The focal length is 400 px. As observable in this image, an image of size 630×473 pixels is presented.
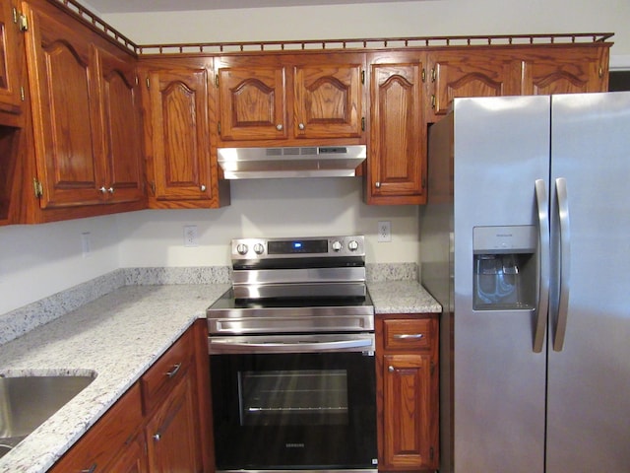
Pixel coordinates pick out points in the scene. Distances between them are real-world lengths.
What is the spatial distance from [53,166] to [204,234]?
1.14 meters

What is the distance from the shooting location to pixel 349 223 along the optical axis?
2.39 meters

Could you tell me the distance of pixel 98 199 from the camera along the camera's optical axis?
1.61m

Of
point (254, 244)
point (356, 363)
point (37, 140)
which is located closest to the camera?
point (37, 140)

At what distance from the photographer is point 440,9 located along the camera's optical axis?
7.39 ft

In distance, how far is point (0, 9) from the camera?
3.76ft

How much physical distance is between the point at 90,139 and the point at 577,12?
2.61 metres

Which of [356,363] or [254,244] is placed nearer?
[356,363]

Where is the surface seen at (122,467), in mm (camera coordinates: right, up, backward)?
(-574, -688, -1180)

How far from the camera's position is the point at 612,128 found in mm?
1563

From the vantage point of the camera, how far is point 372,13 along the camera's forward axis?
7.45 ft

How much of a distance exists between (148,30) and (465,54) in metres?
1.78

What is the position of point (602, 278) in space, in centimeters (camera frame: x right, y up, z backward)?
(116, -17, -159)

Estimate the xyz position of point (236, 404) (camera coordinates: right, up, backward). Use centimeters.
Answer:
(-37, -80, -190)

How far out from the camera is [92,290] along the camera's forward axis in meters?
2.08

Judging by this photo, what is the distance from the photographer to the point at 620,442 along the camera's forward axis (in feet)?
5.43

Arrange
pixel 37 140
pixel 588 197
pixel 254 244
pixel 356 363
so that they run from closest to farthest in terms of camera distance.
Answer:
pixel 37 140 → pixel 588 197 → pixel 356 363 → pixel 254 244

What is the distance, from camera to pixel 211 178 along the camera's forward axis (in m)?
2.07

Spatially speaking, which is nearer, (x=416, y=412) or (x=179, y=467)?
(x=179, y=467)

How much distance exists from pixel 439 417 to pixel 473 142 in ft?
4.20

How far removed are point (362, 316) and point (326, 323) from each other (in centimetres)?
17

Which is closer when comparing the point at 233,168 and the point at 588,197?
the point at 588,197

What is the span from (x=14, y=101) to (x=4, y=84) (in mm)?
51
